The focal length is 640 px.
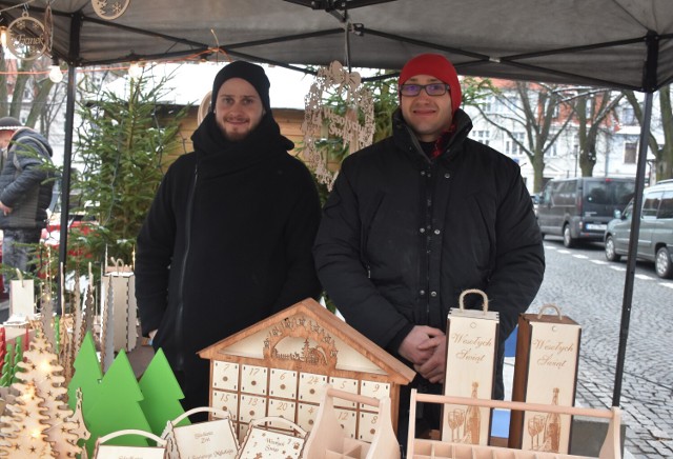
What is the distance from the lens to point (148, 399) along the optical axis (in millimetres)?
1231

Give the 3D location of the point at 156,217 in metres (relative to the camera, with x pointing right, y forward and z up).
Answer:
(-0.56, 2.00, 0.04)

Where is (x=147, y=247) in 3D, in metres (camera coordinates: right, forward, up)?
(-0.60, 2.02, -0.06)

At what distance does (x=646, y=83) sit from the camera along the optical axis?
9.35 feet

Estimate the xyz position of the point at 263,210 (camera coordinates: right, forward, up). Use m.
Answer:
(-0.21, 1.88, 0.06)

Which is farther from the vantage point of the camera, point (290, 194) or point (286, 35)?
point (286, 35)

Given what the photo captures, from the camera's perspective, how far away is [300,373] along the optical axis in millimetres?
1152

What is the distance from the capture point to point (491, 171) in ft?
5.58

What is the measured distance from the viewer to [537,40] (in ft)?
9.34

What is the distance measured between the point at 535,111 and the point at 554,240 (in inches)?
532

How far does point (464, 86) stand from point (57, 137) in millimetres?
22634

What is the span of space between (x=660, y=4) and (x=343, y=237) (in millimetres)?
1617

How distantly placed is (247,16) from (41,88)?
13844mm

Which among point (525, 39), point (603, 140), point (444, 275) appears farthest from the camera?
point (603, 140)

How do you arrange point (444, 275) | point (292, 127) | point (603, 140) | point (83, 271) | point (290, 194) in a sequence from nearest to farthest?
1. point (444, 275)
2. point (290, 194)
3. point (83, 271)
4. point (292, 127)
5. point (603, 140)

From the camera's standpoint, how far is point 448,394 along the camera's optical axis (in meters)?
1.13

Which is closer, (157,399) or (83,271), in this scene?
(157,399)

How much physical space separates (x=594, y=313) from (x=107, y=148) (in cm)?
608

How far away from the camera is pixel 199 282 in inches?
72.0

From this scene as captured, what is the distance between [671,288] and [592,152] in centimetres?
1263

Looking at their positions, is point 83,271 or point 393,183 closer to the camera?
point 393,183

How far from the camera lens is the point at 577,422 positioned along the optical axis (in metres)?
2.46

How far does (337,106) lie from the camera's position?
4.05 metres
